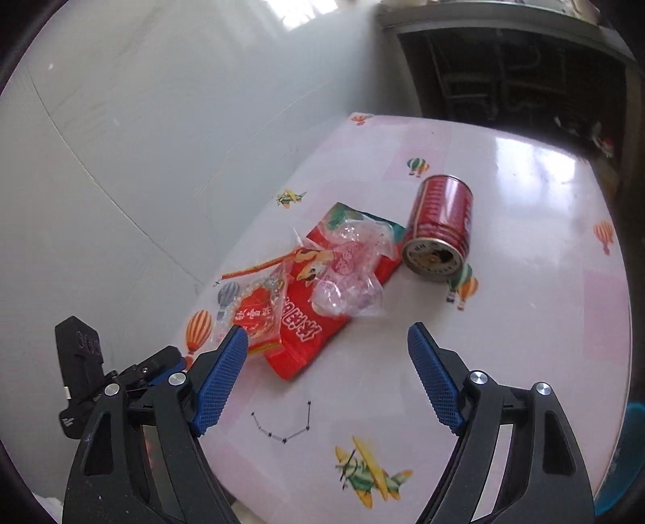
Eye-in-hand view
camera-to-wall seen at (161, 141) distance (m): 0.305
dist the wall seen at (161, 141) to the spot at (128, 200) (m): 0.112
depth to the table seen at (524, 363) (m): 0.136
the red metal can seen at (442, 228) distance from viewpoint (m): 0.185
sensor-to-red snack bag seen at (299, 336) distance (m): 0.235
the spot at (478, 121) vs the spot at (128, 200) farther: spot at (478, 121)
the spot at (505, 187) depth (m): 0.244
